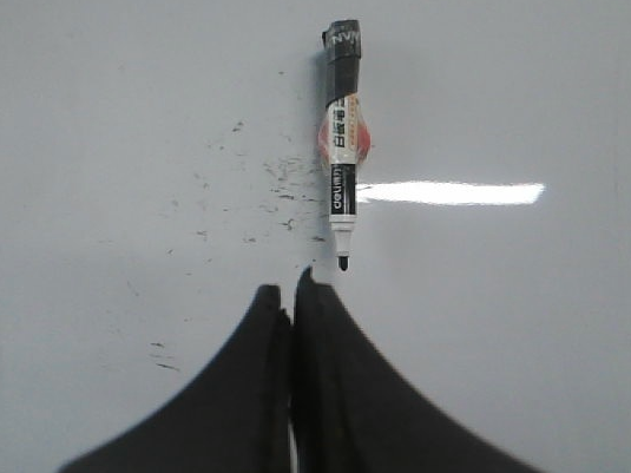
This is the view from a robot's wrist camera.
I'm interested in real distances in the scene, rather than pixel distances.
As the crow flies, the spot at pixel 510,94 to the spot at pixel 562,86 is 3 cm.
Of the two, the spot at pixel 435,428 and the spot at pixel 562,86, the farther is the spot at pixel 562,86.
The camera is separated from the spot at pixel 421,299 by 34 cm.
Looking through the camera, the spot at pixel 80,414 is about 34 cm away.
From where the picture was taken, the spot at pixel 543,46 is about 34 cm away.
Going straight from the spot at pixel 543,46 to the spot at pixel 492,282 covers 14 cm.
